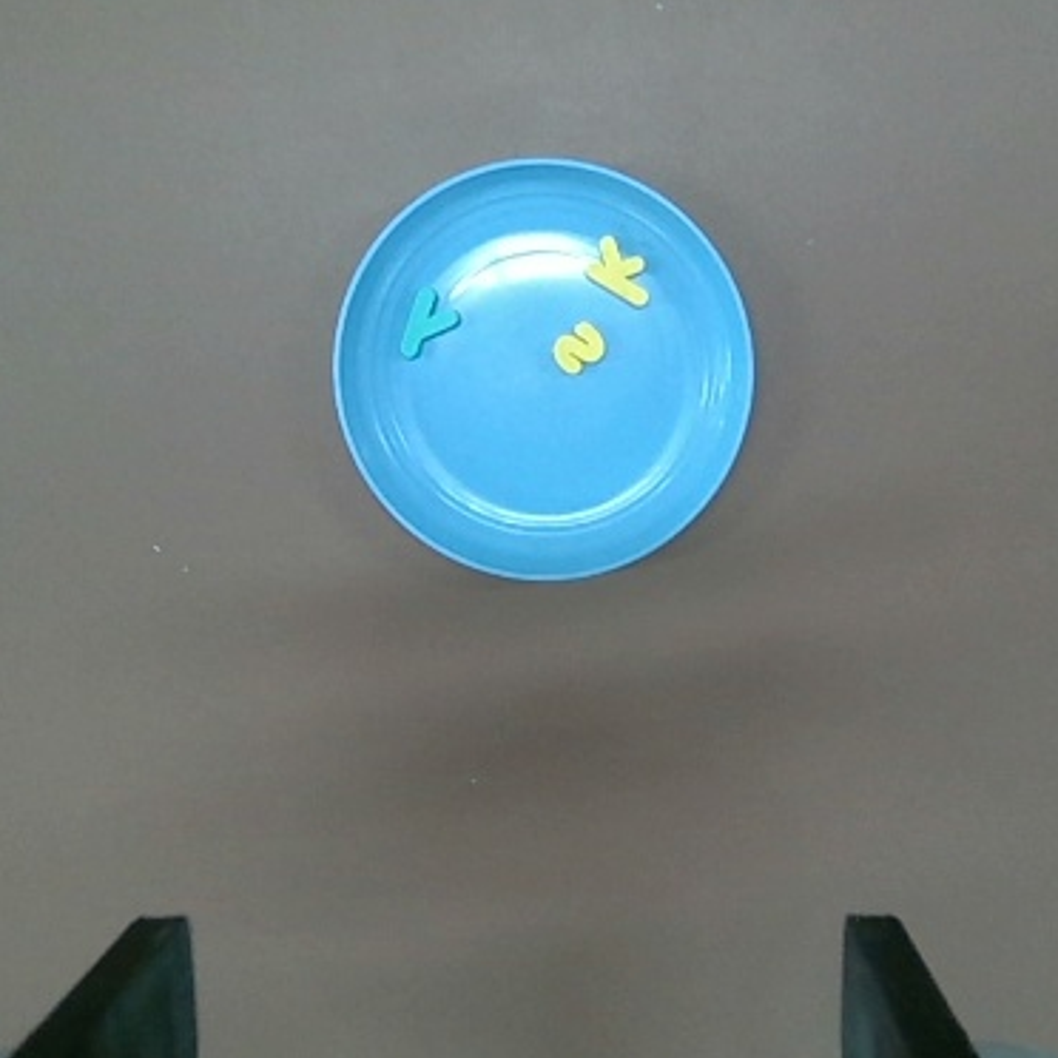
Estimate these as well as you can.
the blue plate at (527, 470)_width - 20.0 centimeters
